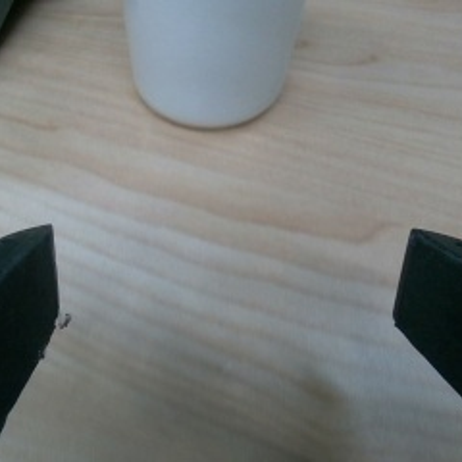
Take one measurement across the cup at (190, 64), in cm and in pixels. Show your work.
True span: about 6.0 cm
Edges: (131, 64), (287, 64)
Span in pixels = 287 - 131 = 156 px
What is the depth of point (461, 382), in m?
0.075
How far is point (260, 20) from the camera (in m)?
0.131
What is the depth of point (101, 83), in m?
0.190
